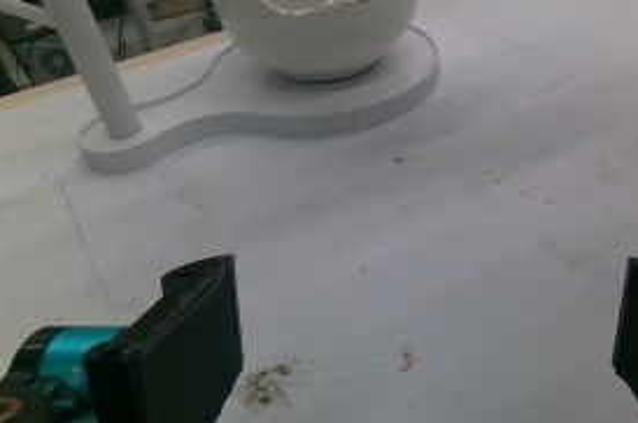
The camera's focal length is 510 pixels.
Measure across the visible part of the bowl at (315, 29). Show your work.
True span ≈ 11.0 cm
Edge pixels: (229, 31), (403, 31)
Apparent span = 403 - 229 = 174 px
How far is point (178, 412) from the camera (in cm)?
7.6
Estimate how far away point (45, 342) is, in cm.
7.8
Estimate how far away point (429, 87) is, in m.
0.352
